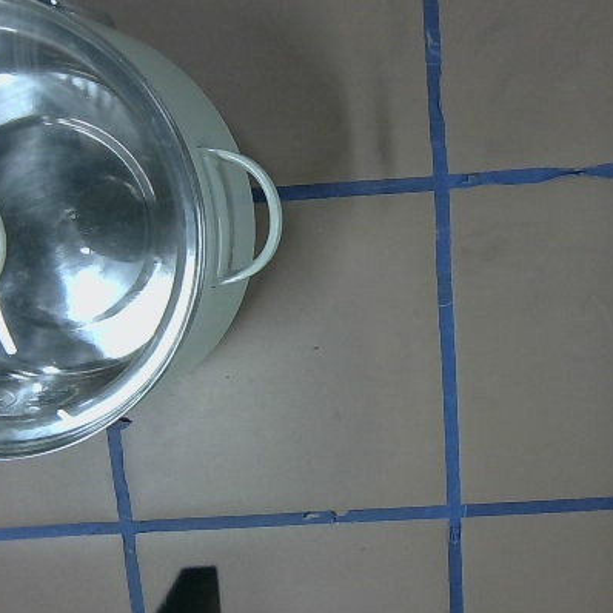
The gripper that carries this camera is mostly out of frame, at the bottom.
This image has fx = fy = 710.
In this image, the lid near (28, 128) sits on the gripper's left.
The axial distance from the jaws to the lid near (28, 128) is 0.27 m.
